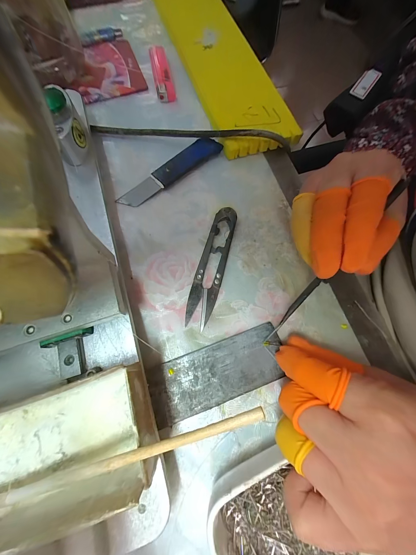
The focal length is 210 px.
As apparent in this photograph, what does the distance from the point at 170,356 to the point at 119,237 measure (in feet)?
0.350

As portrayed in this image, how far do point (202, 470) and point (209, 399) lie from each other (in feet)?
0.133

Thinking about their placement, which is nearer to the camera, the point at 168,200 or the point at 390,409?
the point at 390,409

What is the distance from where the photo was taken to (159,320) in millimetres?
162

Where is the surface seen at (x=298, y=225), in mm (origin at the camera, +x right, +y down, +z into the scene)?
(64, -37, 150)

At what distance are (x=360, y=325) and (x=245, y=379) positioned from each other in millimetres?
102

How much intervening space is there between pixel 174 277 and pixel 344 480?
0.479 ft

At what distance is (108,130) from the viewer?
0.213m

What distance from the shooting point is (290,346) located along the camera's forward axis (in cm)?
13.6

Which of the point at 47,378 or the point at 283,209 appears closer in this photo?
the point at 47,378

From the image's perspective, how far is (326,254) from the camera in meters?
0.132

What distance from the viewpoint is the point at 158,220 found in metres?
0.186

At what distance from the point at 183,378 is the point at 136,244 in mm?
111

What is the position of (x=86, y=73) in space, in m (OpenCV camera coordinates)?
(-0.138, -0.233, 0.242)

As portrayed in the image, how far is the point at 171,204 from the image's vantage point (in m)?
0.192

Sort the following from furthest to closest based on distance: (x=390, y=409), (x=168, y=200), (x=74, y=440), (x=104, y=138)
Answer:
(x=104, y=138), (x=168, y=200), (x=74, y=440), (x=390, y=409)

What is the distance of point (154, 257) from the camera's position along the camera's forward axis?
176mm

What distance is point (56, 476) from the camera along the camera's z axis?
0.363 feet

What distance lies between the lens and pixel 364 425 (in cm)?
9.0

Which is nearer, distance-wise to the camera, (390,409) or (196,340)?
(390,409)

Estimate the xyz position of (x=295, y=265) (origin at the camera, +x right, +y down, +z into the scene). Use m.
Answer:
(0.074, -0.010, 0.180)

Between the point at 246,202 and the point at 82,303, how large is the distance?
157mm

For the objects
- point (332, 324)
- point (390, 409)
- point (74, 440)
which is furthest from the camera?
point (332, 324)
